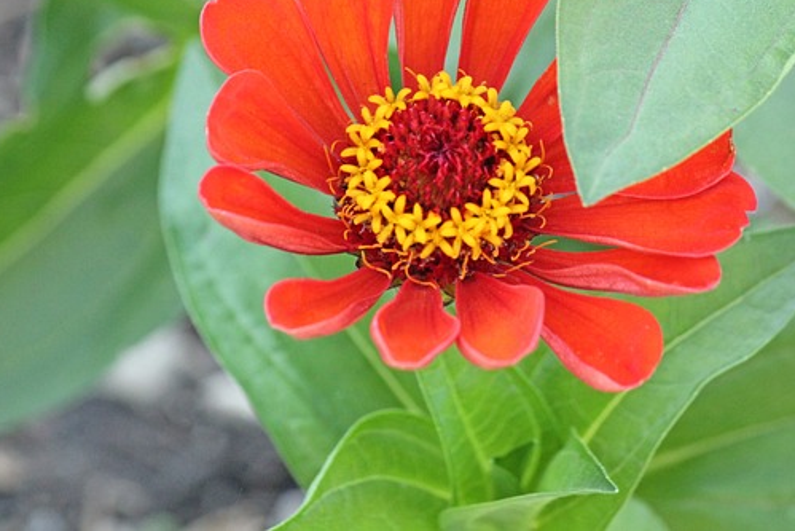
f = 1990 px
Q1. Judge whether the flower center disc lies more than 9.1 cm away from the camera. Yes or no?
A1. yes

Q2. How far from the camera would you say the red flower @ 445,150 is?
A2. That's 21.4 cm.

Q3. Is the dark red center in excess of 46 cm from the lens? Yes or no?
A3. no

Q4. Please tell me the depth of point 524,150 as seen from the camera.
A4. Looks like 21.6 cm.

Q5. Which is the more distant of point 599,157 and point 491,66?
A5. Point 491,66 lies farther out.

